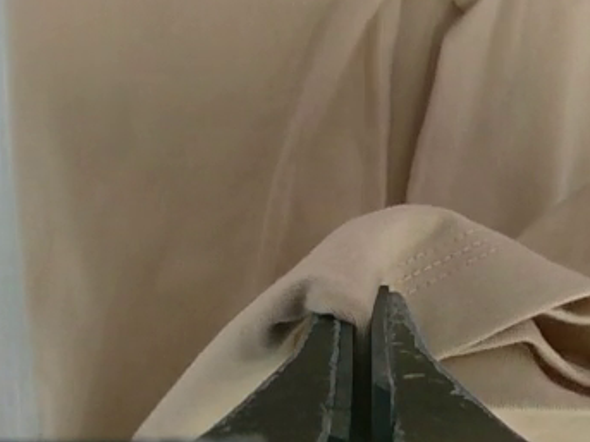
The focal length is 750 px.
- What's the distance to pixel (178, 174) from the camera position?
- Along the camera's viewing axis, pixel (178, 174) is 232 mm out.
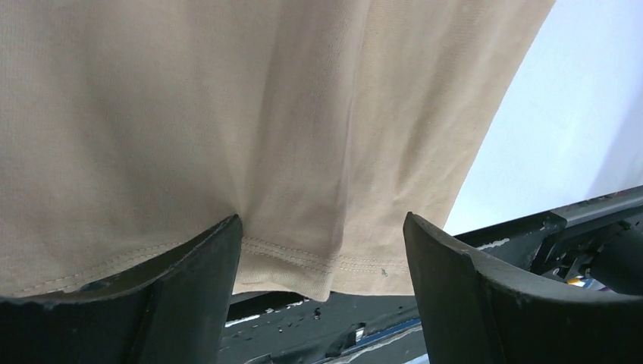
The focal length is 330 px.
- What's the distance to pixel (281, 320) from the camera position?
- Along the camera's viewing axis, pixel (281, 320) is 197 mm out.
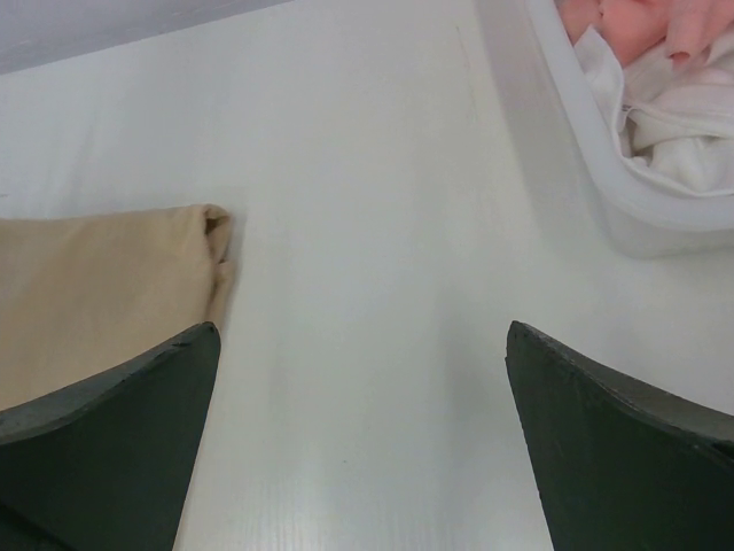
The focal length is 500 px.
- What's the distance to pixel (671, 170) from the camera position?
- Along the camera's viewing axis, pixel (671, 170) is 224 mm out.
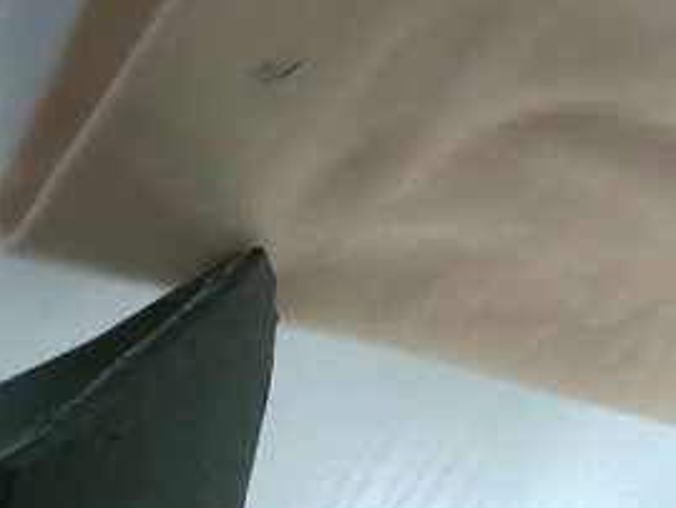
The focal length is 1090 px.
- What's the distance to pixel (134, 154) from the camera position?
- Along the camera's viewing axis, pixel (134, 154) is 153 mm out.
